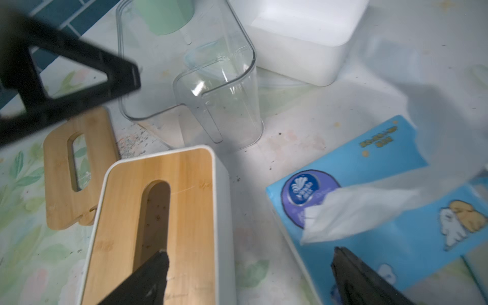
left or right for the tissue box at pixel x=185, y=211 That's left.
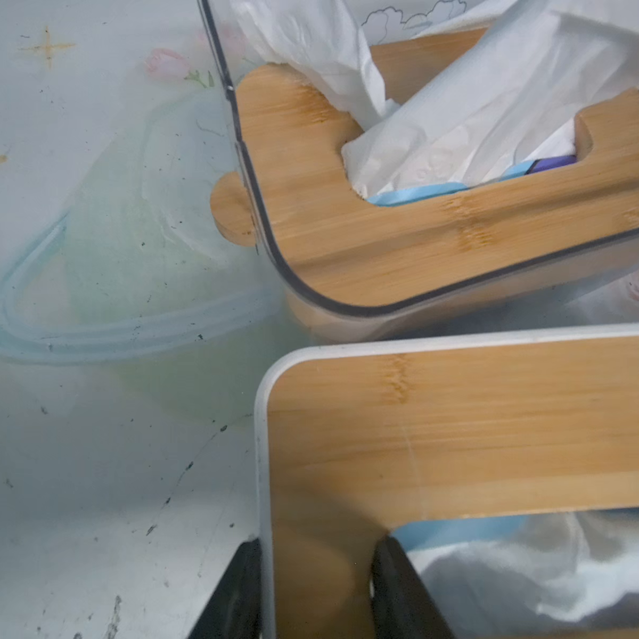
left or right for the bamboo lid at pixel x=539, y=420 That's right.
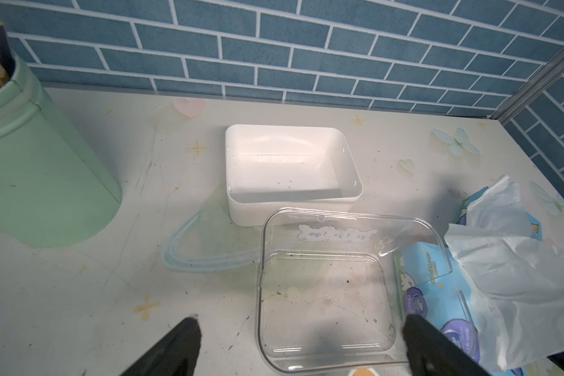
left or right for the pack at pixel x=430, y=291 That's right.
